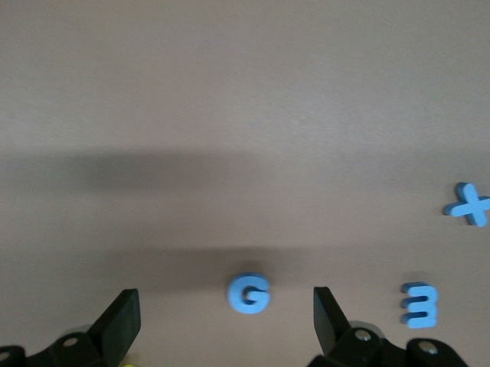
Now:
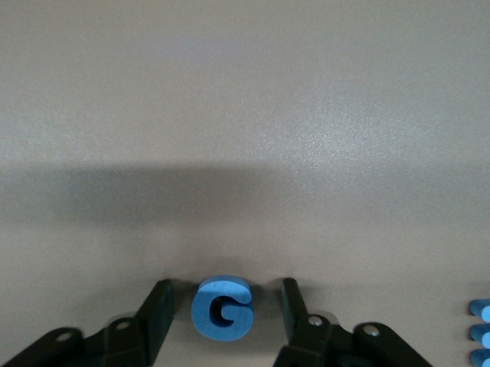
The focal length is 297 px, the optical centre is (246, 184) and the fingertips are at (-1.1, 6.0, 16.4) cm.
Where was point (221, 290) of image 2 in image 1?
[247, 282]
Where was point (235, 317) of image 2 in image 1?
[257, 298]
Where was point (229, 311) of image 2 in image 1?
[253, 295]
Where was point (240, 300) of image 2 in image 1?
[260, 288]
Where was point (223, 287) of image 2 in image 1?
[248, 280]
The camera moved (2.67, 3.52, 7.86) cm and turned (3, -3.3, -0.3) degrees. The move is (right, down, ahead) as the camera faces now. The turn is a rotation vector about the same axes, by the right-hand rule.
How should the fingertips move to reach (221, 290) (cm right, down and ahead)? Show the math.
Match in image 1: (247, 282)
Lens distortion: small
With the camera's turn undone = (247, 282) rotated by (-3, 3.3, 0.3) degrees = (264, 300)
Disparity in x = 264 - 221 = 43 px
Pixels from centre = 264 - 246 = 18 px
Depth = (focal length · move right - pixels from centre · move ahead) / disparity = (297 · 2.67 - 18 · 7.86) / 43 = (792.99 - 141.48) / 43 = 651.51 / 43 = 15.2 cm
Right of the camera = (x - centre x) · depth / focal length = (221 - 246) · 15.2 / 297 = -1.3 cm
Down from the camera = (y - centre y) · depth / focal length = (290 - 184) · 15.2 / 297 = 5.4 cm
Offset = (right, down, depth) - fingertips = (-1.3, 5.4, 15.2) - (-1.1, 6.0, 16.4) = (-0.2, -0.6, -1.2) cm
Between the fingers? yes
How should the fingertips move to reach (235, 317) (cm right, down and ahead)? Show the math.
Match in image 1: (257, 298)
Lens distortion: small
With the camera's turn undone = (257, 298) rotated by (-3, 3.3, 0.3) degrees = (274, 317)
Disparity in x = 274 - 235 = 39 px
Pixels from centre = 274 - 246 = 28 px
Depth = (focal length · move right - pixels from centre · move ahead) / disparity = (297 · 2.67 - 28 · 7.86) / 39 = (792.99 - 220.08) / 39 = 572.91 / 39 = 14.7 cm
Right of the camera = (x - centre x) · depth / focal length = (235 - 246) · 14.7 / 297 = -0.5 cm
Down from the camera = (y - centre y) · depth / focal length = (317 - 184) · 14.7 / 297 = 6.6 cm
Offset = (right, down, depth) - fingertips = (-0.5, 6.6, 14.7) - (-1.1, 6.0, 16.4) = (0.6, 0.6, -1.7) cm
Between the fingers? yes
